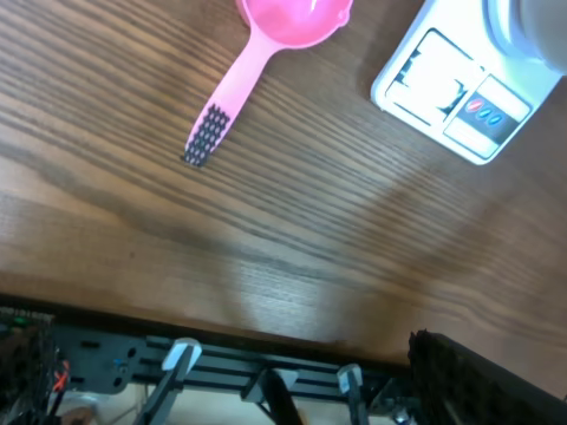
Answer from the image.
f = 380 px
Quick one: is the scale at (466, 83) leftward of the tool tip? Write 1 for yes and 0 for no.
0
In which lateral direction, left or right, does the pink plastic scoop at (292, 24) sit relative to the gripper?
Right
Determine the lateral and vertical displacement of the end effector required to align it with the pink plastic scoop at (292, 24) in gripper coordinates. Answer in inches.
Right 1.3 in; up 2.9 in
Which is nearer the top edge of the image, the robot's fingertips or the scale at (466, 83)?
The scale at (466, 83)
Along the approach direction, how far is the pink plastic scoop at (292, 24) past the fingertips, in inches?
Around 8.3 in
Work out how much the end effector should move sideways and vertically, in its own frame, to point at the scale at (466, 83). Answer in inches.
Right 6.9 in; up 1.3 in
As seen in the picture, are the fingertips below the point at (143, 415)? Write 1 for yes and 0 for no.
0
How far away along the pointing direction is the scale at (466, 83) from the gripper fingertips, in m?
Around 0.241 m
